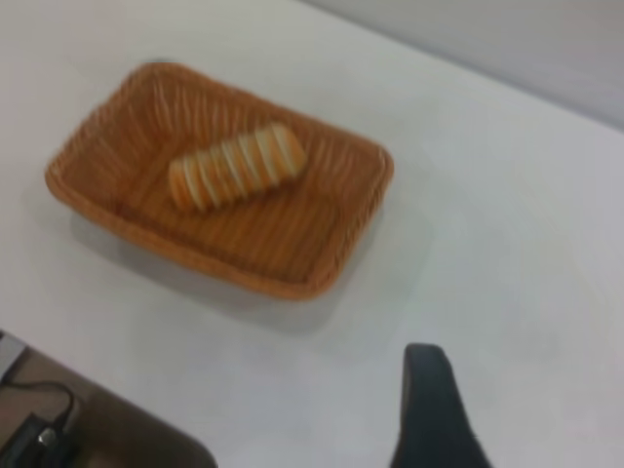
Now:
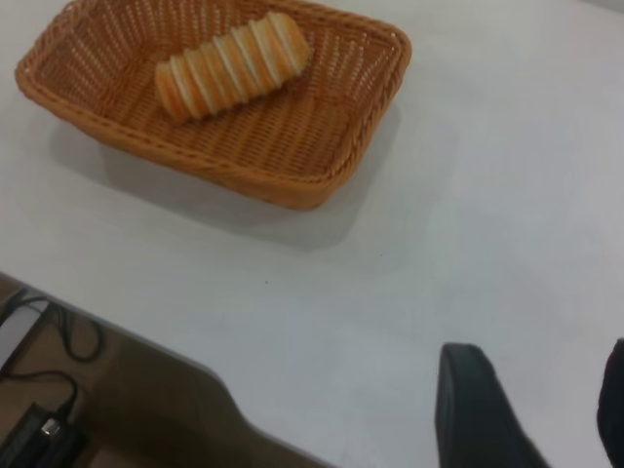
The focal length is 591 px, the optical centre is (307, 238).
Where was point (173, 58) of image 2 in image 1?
[185, 158]
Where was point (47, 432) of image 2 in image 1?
[42, 441]
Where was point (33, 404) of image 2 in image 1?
[31, 413]
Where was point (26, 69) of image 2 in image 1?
[55, 172]
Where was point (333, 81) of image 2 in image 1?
[325, 181]
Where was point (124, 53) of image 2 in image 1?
[141, 143]
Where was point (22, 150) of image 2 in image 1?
[46, 228]
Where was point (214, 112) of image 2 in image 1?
[217, 205]
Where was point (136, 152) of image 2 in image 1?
[148, 251]
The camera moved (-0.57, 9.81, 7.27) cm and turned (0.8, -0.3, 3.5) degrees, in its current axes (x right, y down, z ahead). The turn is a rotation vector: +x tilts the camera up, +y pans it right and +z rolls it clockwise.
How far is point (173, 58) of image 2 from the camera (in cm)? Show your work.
Same point in image 1: (185, 158)
Lens distortion: small
Without the rotation = (185, 158) rotated by (-0.8, 0.3, -3.5) degrees = (184, 174)
Shift in y = 174 - 58 = 116 px
Pixels from centre = 174 - 238 = -64 px
Depth = (focal length × move down - pixels from centre × move ahead) / shift = (591 × 9.81 - (-64) × 7.27) / 116 = (5797.71 - (-465.28)) / 116 = 6262.99 / 116 = 54.0 cm
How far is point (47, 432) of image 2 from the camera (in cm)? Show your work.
Same point in image 1: (42, 441)
Lens distortion: small
Without the rotation = (42, 441) rotated by (-0.8, 0.3, -3.5) degrees = (58, 466)
Shift in y = 466 - 432 = 34 px
Pixels from centre = 466 - 238 = 228 px
Depth = (focal length × move down - pixels from centre × move ahead) / shift = (591 × 9.81 - 228 × 7.27) / 34 = (5797.71 - 1657.56) / 34 = 4140.15 / 34 = 121.8 cm
